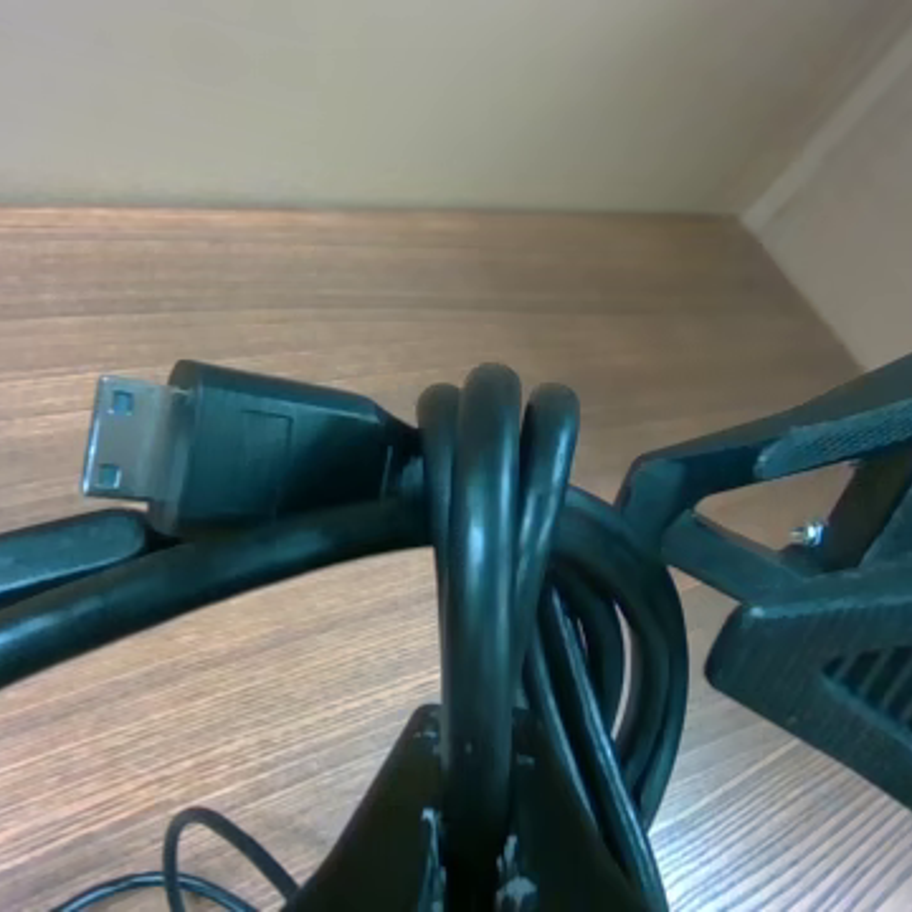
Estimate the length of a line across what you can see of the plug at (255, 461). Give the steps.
True size: about 3.7 cm
Edges: (88, 431), (395, 487)
Apparent size = sqrt((395 - 88)^2 + (487 - 431)^2) = 312 px
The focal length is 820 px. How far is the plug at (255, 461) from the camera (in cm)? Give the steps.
Depth = focal length * true size / apparent size = 820 * 3.7 / 312 = 9.7 cm
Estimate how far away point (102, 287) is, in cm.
51.4
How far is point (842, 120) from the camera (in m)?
0.882
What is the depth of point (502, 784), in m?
0.073
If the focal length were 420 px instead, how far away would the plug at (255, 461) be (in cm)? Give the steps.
Depth = focal length * true size / apparent size = 420 * 3.7 / 312 = 5.0 cm
